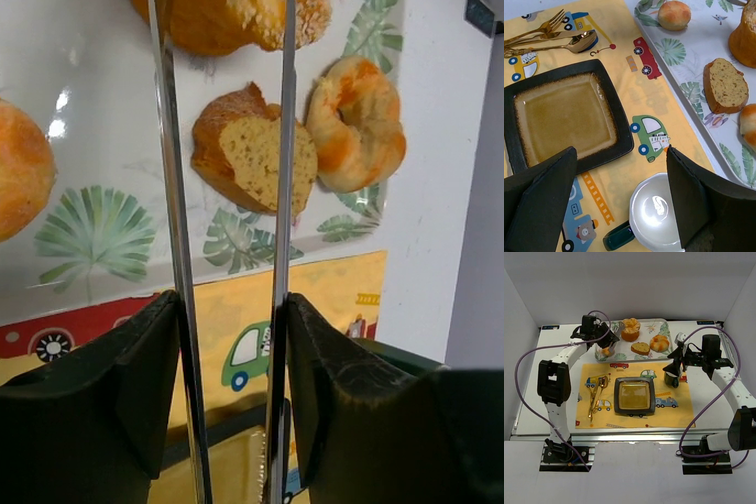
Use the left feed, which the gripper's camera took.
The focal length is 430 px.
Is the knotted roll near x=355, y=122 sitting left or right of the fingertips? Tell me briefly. To grasp the knotted roll near x=355, y=122, the jaws have to slide right.
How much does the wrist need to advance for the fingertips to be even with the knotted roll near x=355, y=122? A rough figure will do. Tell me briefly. The approach-axis offset between the TCP and the knotted roll near x=355, y=122 is 23 centimeters.
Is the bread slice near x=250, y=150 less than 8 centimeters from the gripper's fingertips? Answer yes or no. no
